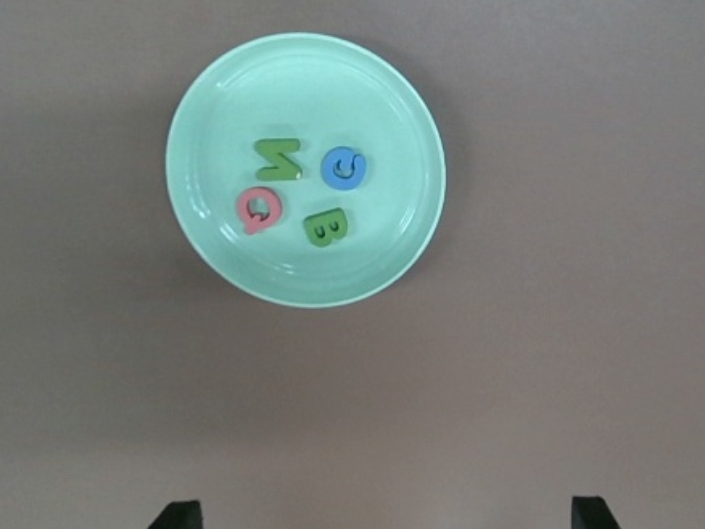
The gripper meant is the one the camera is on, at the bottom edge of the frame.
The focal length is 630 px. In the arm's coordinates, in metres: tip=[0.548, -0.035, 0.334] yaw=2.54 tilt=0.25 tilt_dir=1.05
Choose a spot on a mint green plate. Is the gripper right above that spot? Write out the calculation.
Mint green plate: pixel (316, 94)
Where the gripper would land: (399, 206)
Offset right in the picture: about -0.057 m
Offset up in the picture: about 0.083 m
Picture right, in the arm's axes = (cos(yaw), sin(yaw)) = (cos(2.54), sin(2.54)) = (-0.824, 0.566)
Picture up, in the arm's axes = (-sin(yaw), cos(yaw)) = (-0.566, -0.824)
Move = offset right * picture right + offset up * picture up = -0.057 * (-0.824, 0.566) + 0.083 * (-0.566, -0.824) = (0.000, -0.101) m
Goal = tip + move = (0.548, -0.035) + (0.000, -0.101) = (0.548, -0.136) m
Length of the move = sqrt(0.000^2 + (-0.101)^2) = 0.101 m
Lined up (within 0.02 m)? 0.101 >= 0.02, so no
